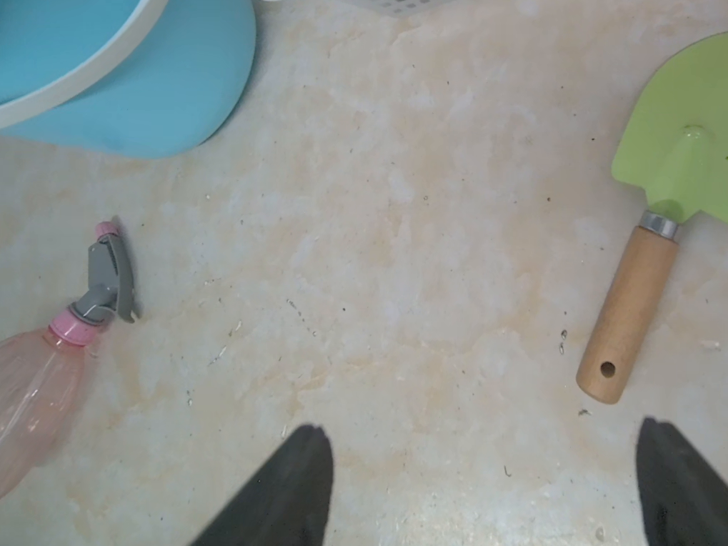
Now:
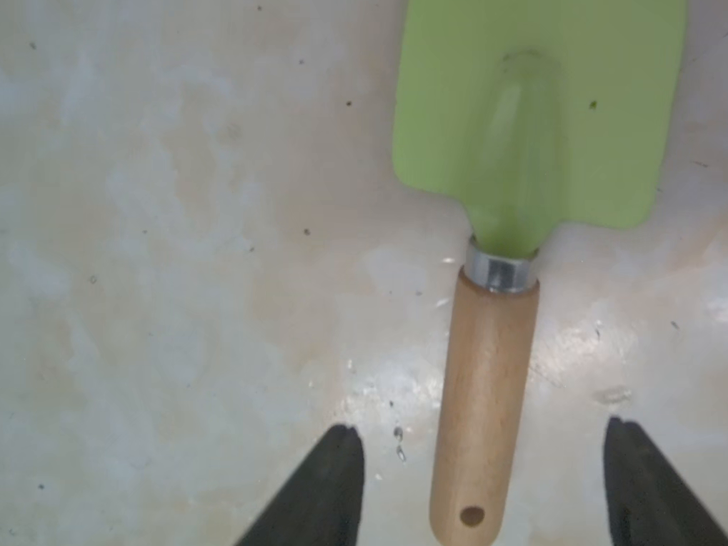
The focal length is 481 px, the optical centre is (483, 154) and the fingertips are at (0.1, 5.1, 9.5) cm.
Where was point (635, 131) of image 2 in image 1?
out of view
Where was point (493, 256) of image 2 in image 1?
[658, 215]
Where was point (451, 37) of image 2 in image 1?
[659, 112]
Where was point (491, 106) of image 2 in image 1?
[672, 146]
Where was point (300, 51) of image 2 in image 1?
[575, 110]
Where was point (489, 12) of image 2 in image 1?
[682, 104]
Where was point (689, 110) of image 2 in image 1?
out of view
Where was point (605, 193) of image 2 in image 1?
[726, 203]
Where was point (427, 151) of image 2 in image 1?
[632, 163]
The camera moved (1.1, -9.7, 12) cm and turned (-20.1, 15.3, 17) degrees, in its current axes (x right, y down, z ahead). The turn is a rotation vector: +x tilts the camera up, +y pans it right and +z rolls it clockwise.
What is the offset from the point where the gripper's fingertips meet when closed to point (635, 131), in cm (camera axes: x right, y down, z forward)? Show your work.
Match in image 1: out of view, so can't triangulate
Depth by eye ≈ 12.5 cm
Right of the camera = (x − centre x) × depth ÷ focal length = (635 − 483) × 12.5 ÷ 481 = 4.0 cm
Down from the camera = (y − centre y) × depth ÷ focal length = (131 − 154) × 12.5 ÷ 481 = -0.6 cm
Offset = (right, down, depth) − fingertips = (4.0, -0.6, 12.5) − (0.1, 5.1, 9.5) = (3.9, -5.7, 3.0) cm
Would the fingertips close on that exact spot? no
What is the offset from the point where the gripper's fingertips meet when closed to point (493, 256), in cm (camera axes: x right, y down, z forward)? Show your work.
Match in image 1: (658, 215)
Lens distortion: small
Without the rotation = (658, 215) rotated by (20.1, -15.3, -17) degrees = (511, 13)
Parallax in y = 13 − 256 = -243 px
Pixels from centre = 13 − 154 = -141 px
Depth = (focal length × move down − pixels from centre × move ahead) ÷ parallax = (481 × (-9.7) − (-141) × 12) ÷ (-243) = (-4665.7 − (-1692)) ÷ (-243) = -2973.7 ÷ (-243) = 12.2 cm
Right of the camera ≈ 0.2 cm
Down from the camera ≈ 2.4 cm
Offset = (right, down, depth) − fingertips = (0.2, 2.4, 12.2) − (0.1, 5.1, 9.5) = (0.1, -2.7, 2.7) cm
Would the fingertips close on that exact spot? no
